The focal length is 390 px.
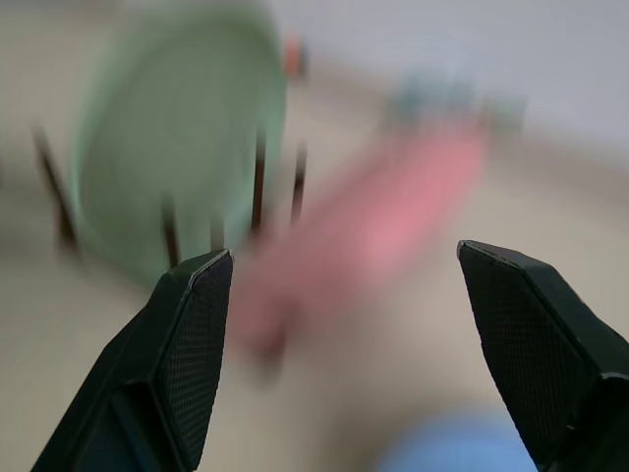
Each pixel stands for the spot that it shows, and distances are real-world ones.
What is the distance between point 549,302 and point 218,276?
0.068 m

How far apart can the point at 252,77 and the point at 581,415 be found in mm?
277

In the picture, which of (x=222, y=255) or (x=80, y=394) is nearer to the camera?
(x=80, y=394)

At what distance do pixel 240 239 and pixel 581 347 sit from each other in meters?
0.294

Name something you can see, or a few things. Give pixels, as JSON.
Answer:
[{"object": "pink plate", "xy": [382, 221]}]

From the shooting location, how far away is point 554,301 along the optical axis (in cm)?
6.8

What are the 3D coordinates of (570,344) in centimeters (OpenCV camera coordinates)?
(4.2, 1.8, 6.2)

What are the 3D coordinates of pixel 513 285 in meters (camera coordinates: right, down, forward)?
(0.041, 0.010, 0.077)

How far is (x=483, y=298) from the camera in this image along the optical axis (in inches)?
3.58

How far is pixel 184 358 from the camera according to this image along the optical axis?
0.222 feet

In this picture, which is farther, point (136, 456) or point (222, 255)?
point (222, 255)

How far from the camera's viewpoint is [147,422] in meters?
0.060

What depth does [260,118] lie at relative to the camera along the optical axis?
1.012 feet

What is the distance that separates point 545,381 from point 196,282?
0.066 meters

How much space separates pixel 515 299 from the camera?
0.249ft

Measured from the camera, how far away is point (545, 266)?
0.076 meters

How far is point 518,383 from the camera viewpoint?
7.5 centimetres
